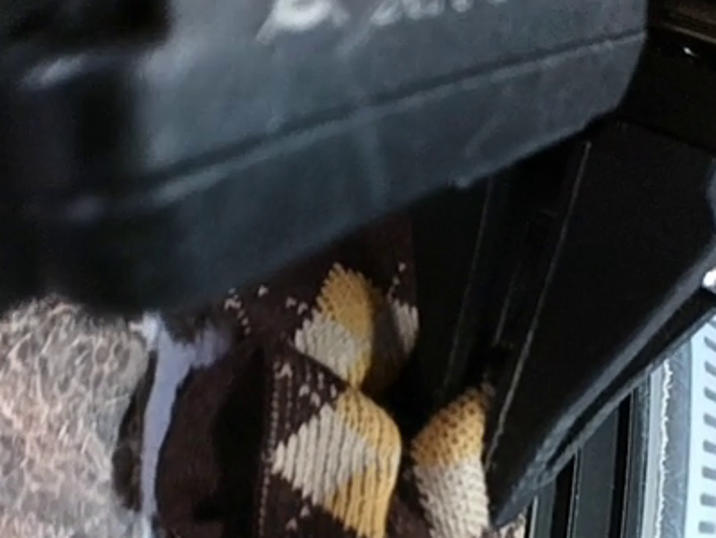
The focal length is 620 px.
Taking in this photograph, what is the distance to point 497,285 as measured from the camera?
92mm

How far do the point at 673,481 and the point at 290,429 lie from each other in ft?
0.534

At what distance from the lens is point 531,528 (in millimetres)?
149

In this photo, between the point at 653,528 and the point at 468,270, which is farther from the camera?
the point at 653,528

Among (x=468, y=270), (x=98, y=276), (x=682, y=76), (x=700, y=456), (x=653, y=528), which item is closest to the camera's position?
(x=98, y=276)

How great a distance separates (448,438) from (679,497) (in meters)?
0.147

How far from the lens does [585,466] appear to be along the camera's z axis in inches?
6.57

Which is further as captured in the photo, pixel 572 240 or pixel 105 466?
pixel 105 466

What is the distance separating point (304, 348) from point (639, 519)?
0.465ft

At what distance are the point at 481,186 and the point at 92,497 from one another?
0.264 ft

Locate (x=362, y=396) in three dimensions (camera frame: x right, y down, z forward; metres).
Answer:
(0.001, 0.021, 0.099)

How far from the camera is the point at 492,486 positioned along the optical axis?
0.319 feet

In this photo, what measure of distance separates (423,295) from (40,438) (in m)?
0.068

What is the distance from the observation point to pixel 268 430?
3.59 inches

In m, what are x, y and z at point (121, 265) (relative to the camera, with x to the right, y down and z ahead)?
(-0.009, 0.000, 0.022)

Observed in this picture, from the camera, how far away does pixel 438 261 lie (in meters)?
0.094

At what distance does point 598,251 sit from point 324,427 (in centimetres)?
4.8

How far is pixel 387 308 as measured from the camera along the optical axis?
0.115 m

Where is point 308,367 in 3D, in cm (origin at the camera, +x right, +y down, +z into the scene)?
(-0.8, 1.6, 9.7)

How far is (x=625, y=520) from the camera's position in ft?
0.564

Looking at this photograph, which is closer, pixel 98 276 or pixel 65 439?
pixel 98 276

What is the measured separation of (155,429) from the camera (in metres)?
0.103

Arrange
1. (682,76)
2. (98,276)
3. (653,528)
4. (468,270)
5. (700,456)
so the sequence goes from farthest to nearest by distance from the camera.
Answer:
(700,456)
(653,528)
(468,270)
(682,76)
(98,276)
